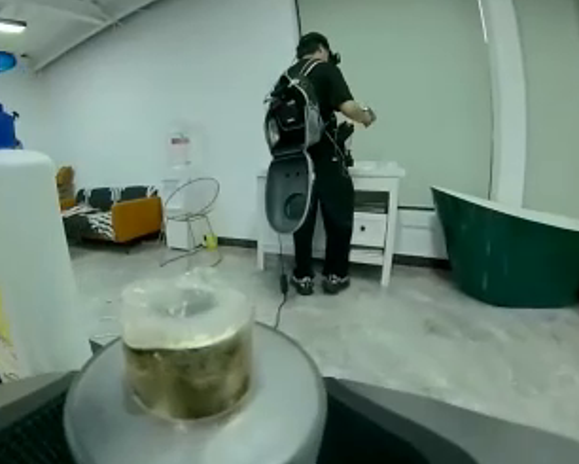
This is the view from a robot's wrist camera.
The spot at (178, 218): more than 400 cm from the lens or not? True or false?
False
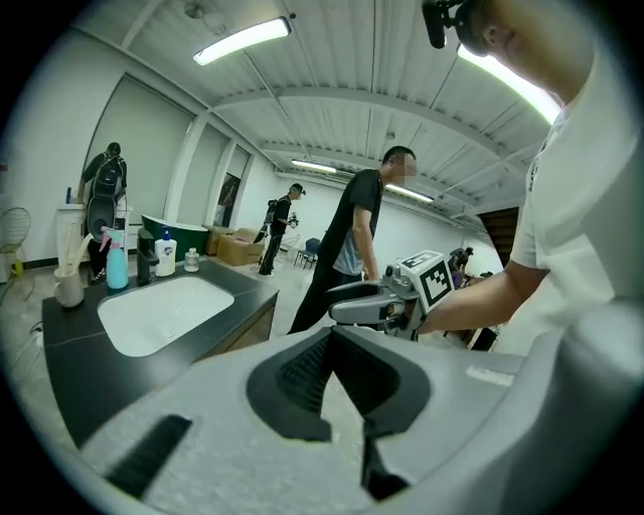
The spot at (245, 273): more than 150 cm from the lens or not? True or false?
True
